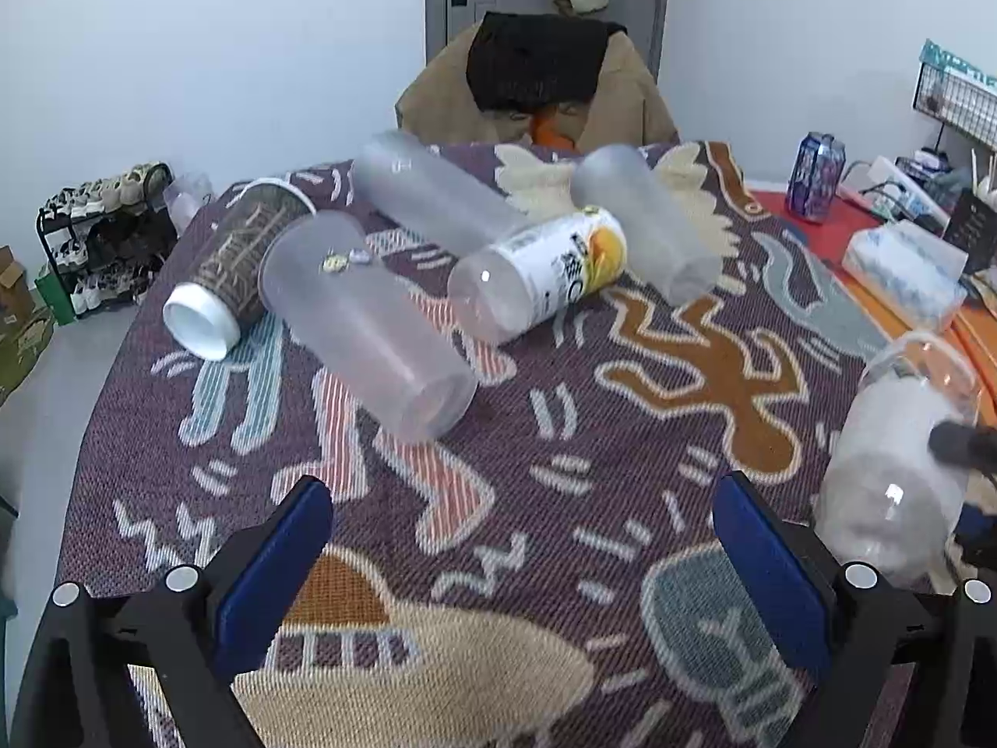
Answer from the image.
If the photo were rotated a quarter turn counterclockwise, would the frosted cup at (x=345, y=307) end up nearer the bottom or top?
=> Bottom.
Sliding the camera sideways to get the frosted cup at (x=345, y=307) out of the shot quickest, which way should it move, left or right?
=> Right.
